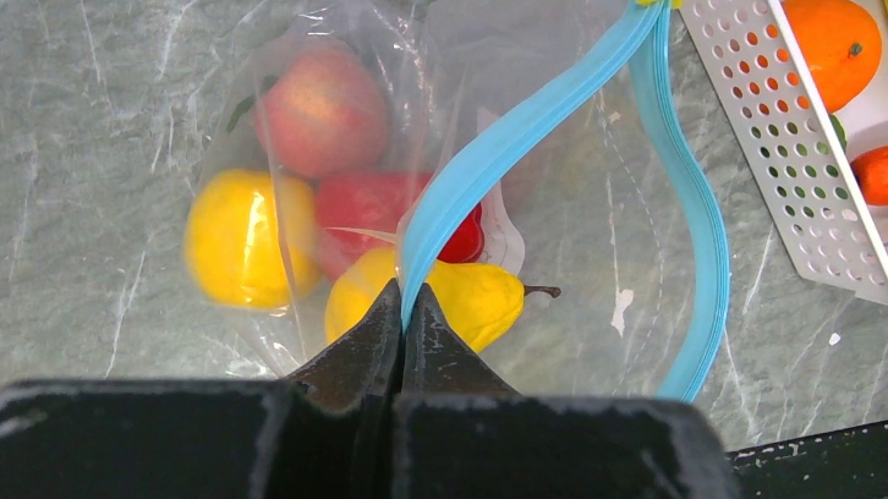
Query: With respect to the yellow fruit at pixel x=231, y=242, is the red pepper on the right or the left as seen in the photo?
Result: right
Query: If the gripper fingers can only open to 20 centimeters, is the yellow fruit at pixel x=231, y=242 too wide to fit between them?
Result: no
